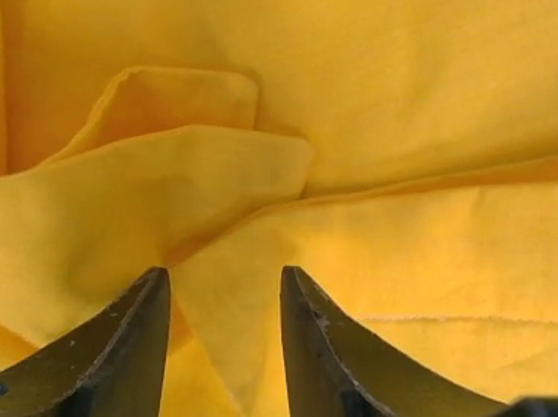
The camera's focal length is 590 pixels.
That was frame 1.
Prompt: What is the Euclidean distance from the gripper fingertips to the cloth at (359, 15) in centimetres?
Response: 7.5 cm.

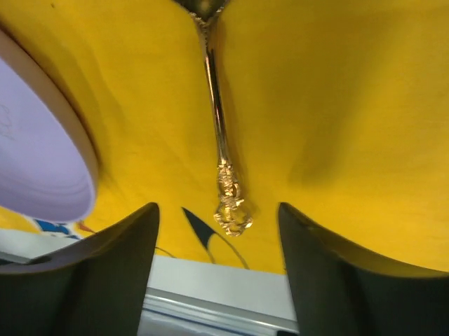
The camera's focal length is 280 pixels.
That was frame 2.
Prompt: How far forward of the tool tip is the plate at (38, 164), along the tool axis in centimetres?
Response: 7.1 cm.

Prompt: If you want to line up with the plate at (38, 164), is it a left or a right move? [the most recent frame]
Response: Left.

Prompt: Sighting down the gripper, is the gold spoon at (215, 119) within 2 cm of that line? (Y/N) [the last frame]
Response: N.

